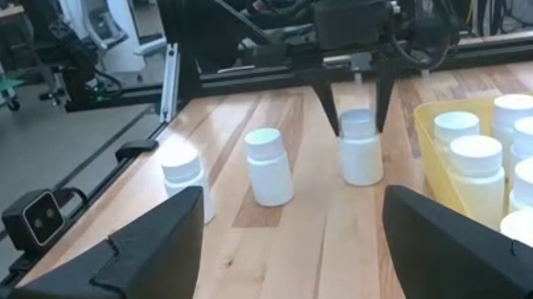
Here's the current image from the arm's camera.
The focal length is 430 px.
length estimate for the pill bottle at column 363, row 171 (m)	0.08
the pill bottle at column 363, row 171 aperture needed (m)	0.04
the pill bottle at column 363, row 171 distance to camera (m)	0.42
